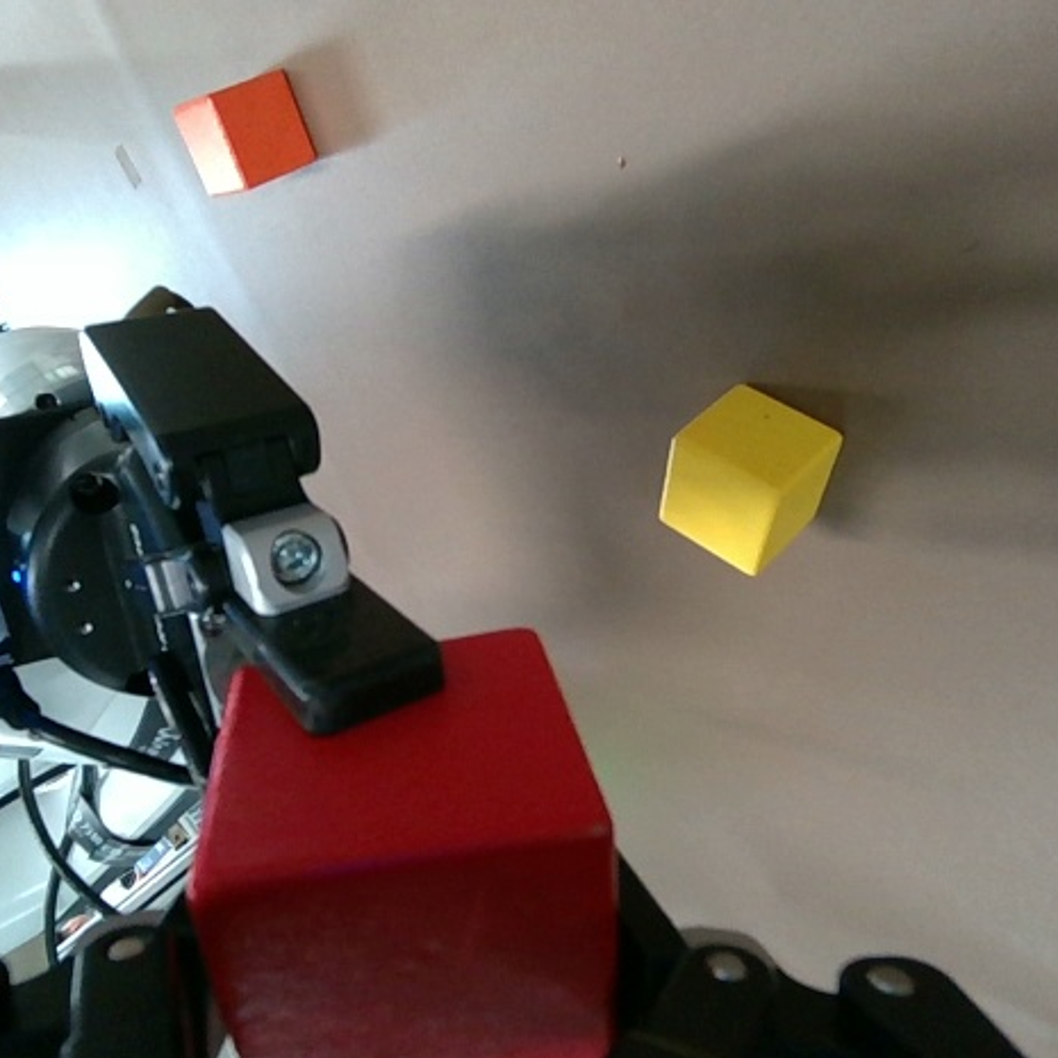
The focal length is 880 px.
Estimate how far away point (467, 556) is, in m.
0.640
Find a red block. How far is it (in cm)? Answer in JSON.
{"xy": [401, 893], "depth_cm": 10.9}
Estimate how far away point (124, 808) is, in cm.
46.9
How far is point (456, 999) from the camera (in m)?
0.116
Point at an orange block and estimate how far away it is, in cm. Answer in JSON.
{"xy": [244, 130], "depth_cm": 47.1}
